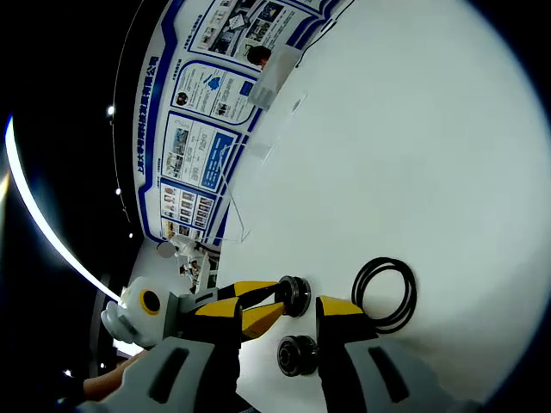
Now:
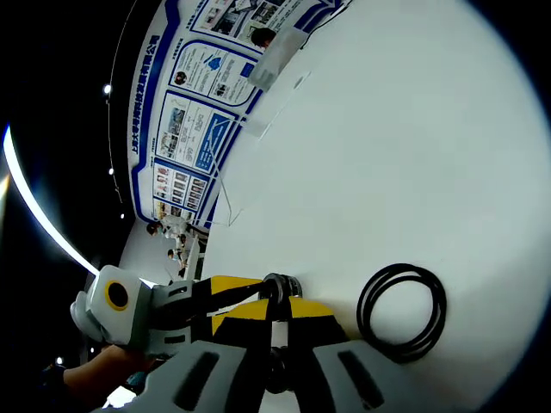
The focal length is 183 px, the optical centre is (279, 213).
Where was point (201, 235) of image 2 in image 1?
[210, 253]
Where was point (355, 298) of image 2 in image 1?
[349, 288]
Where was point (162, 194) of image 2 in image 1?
[169, 214]
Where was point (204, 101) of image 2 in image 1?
[206, 120]
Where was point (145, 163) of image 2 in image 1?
[151, 183]
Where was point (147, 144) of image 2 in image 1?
[153, 164]
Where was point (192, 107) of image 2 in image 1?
[195, 127]
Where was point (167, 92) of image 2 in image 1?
[169, 113]
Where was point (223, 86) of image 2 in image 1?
[224, 105]
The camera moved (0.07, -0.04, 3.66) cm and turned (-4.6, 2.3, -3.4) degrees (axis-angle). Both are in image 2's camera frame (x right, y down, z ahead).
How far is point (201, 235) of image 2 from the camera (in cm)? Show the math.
Same point in image 1: (210, 253)
Lens distortion: too large to triangulate
Depth ~ 217.4 cm
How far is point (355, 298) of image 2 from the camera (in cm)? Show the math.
Same point in image 1: (349, 288)
Lens distortion: too large to triangulate
Depth ~ 9.1 cm
